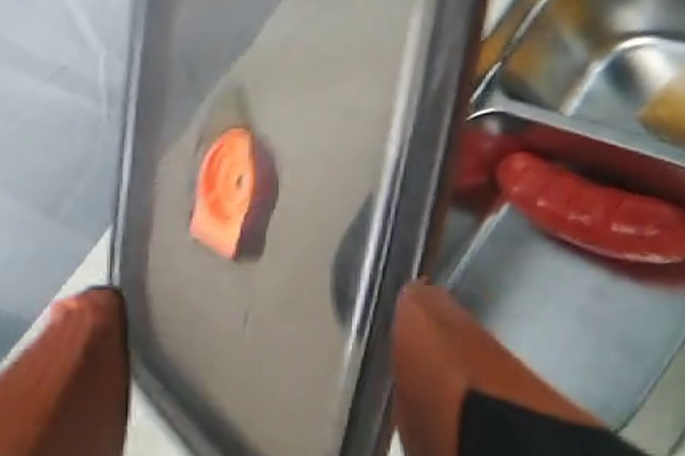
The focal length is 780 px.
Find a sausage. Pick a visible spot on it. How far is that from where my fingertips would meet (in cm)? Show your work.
Where the fingertips would meet: at (262, 343), depth ≈ 12.0 cm
Sausage: at (609, 222), depth ≈ 31.8 cm
Forward = object depth - fingertip depth = 31.8 - 12.0 = 19.8 cm
Right of the fingertips ≈ 14.2 cm
Down from the fingertips ≈ 0.4 cm
Straight-line distance = √(forward² + right² + down²) = √(19.8² + 14.2² + 0.4²) = 24.4 cm
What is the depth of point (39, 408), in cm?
8.2
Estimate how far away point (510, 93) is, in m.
0.373
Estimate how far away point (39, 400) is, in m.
0.083
